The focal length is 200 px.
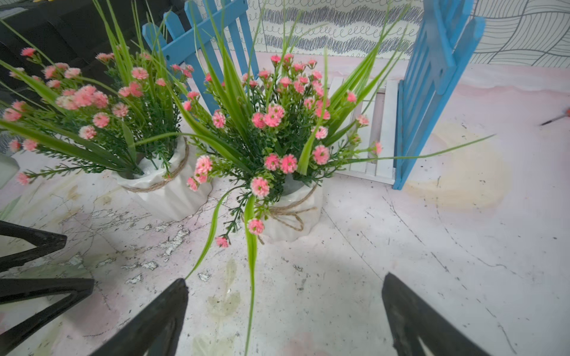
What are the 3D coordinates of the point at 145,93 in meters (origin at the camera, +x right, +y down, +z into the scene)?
(-0.118, -0.065, 0.172)

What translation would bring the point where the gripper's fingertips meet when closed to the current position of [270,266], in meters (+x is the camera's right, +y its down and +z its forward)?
(-0.014, 0.044, 0.126)

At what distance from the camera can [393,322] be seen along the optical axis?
86mm

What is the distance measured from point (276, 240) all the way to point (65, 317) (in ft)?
0.79

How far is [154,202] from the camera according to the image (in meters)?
0.23

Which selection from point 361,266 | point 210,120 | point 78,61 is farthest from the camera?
point 78,61

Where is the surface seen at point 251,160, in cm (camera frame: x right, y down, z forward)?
(-2.4, -1.0, 16.1)

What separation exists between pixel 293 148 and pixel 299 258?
0.426 feet

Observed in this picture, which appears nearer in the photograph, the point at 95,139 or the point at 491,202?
the point at 95,139

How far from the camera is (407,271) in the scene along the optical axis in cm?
20.1

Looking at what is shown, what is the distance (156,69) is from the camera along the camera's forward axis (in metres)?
0.19

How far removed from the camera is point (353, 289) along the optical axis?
0.20 meters

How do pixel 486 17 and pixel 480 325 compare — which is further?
pixel 486 17

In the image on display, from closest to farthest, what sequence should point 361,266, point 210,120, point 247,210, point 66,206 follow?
point 247,210, point 210,120, point 361,266, point 66,206

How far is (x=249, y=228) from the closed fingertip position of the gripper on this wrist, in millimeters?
37

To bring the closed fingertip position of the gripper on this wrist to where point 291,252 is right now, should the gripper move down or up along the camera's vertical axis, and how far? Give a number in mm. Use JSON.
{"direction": "down", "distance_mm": 32}

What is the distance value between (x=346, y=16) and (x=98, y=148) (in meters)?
0.51

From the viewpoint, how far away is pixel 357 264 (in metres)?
0.21

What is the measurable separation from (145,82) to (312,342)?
26.0cm

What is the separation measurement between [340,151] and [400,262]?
0.456ft

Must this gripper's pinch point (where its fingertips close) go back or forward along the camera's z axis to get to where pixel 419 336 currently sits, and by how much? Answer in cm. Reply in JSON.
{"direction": "back", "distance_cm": 2.5}

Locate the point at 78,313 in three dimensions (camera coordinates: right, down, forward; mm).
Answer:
(-222, 142, 217)

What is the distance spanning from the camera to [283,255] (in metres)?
0.23

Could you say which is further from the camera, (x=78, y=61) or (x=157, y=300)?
(x=78, y=61)

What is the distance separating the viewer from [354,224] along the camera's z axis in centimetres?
23.7

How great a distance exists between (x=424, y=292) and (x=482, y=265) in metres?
0.07

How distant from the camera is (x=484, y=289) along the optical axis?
0.18 metres
